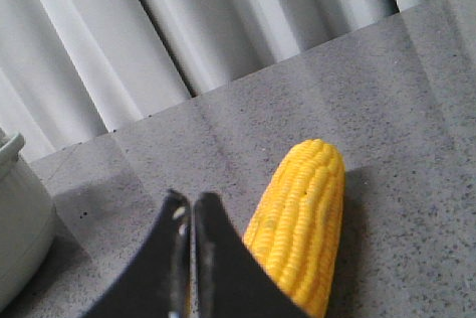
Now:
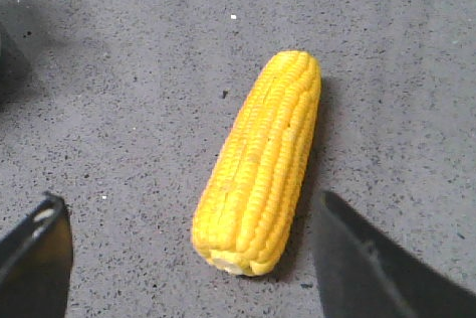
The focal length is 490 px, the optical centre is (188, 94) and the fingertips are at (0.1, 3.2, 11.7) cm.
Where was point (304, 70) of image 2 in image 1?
[318, 151]
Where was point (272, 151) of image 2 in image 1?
[290, 215]
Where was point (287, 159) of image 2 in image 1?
[307, 221]
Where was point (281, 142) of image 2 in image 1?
[299, 207]
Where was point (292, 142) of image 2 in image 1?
[311, 206]
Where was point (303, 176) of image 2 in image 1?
[334, 242]
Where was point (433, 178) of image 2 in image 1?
out of view
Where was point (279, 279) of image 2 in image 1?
out of view
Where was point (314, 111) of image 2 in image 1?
[337, 184]
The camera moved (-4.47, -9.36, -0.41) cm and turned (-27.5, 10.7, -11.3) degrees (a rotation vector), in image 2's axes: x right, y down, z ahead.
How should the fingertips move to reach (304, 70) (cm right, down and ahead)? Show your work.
Same point in image 1: (318, 151)
Lens distortion: small
Corrected for the turn = (318, 151) rotated by (27.5, -10.7, 11.3) degrees = (237, -73)
Parallax in y = -73 − 70 = -143 px
Pixels from centre = -73 − 94 = -167 px
Depth = (focal length × move down − pixels from centre × move ahead) ÷ parallax = (490 × (-9.36) − (-167) × (-0.41)) ÷ (-143) = (-4586.4 − 68.47) ÷ (-143) = -4654.87 ÷ (-143) = 32.6 cm
Right of the camera = (x − centre x) × depth ÷ focal length = (304 − 188) × 32.6 ÷ 490 = 7.7 cm
Down from the camera = (y − centre y) × depth ÷ focal length = (70 − 94) × 32.6 ÷ 490 = -1.6 cm
From the fingertips = (right, down, depth) − fingertips = (7.7, -1.6, 32.6) − (0.1, 3.2, 11.7) = (7.6, -4.8, 20.9) cm
Between the fingers? no
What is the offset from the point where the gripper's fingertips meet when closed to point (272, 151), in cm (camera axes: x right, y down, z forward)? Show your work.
Same point in image 1: (290, 215)
Lens distortion: small
Corrected for the turn = (290, 215) rotated by (27.5, -10.7, 11.3) degrees = (194, -16)
Parallax in y = -16 − 151 = -167 px
Pixels from centre = -16 − 94 = -110 px
Depth = (focal length × move down − pixels from centre × move ahead) ÷ parallax = (490 × (-9.36) − (-110) × (-0.41)) ÷ (-167) = (-4586.4 − 45.1) ÷ (-167) = -4631.5 ÷ (-167) = 27.7 cm
Right of the camera = (x − centre x) × depth ÷ focal length = (272 − 188) × 27.7 ÷ 490 = 4.7 cm
Down from the camera = (y − centre y) × depth ÷ focal length = (151 − 94) × 27.7 ÷ 490 = 3.2 cm
From the fingertips = (right, down, depth) − fingertips = (4.7, 3.2, 27.7) − (0.1, 3.2, 11.7) = (4.6, 0.0, 16.0) cm
Between the fingers? no
